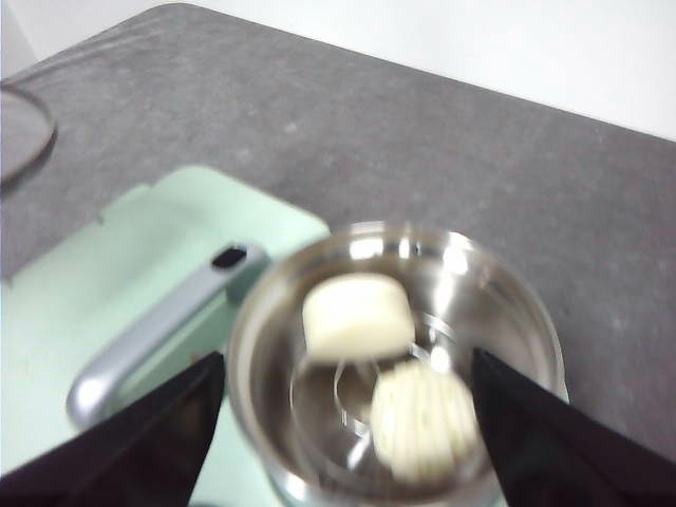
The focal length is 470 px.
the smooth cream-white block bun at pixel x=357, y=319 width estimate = 0.06 metres
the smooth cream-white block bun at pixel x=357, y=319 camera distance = 0.25 metres
